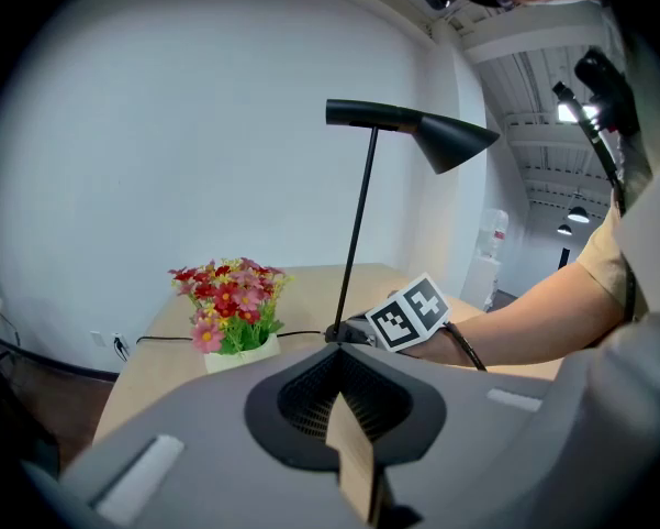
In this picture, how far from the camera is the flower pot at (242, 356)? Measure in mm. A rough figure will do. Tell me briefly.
Roughly 187 mm from the viewpoint.
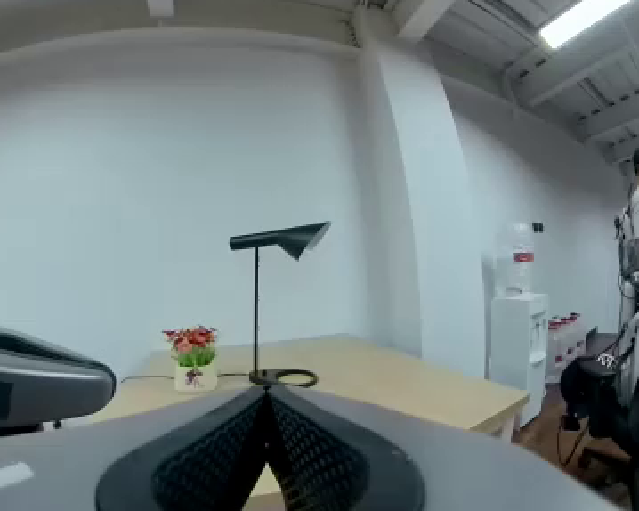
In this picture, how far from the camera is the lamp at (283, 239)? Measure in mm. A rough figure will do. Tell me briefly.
Roughly 755 mm from the viewpoint.
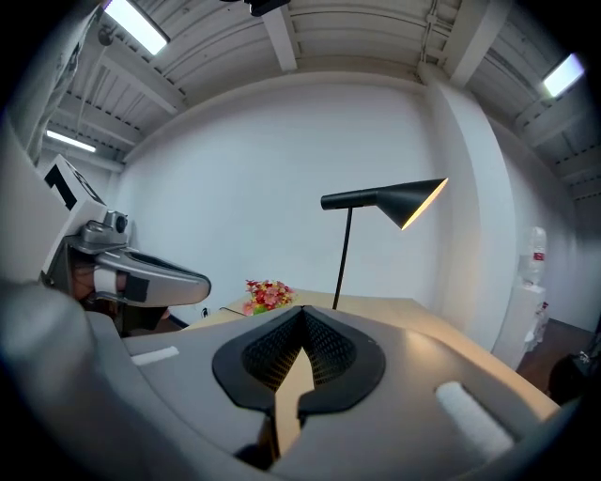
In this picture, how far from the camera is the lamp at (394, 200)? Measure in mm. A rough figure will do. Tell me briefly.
Roughly 258 mm from the viewpoint.
